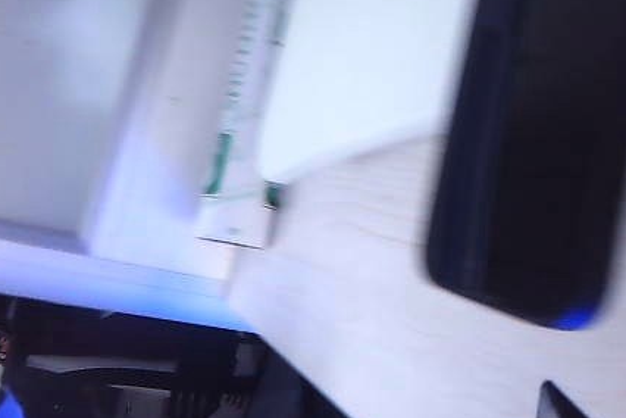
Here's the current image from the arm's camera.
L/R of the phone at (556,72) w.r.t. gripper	Right
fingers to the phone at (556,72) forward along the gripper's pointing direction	105 mm
